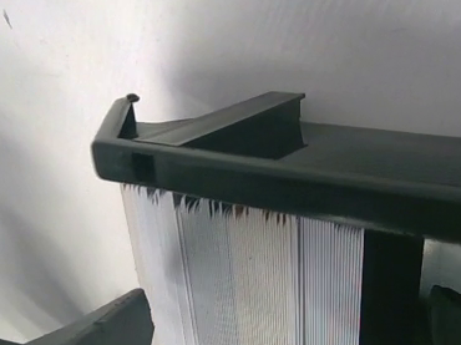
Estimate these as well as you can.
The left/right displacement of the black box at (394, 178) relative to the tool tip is 1.8 cm to the right.
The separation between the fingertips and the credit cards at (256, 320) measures 1.6 cm.
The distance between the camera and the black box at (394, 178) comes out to 8.7 cm.
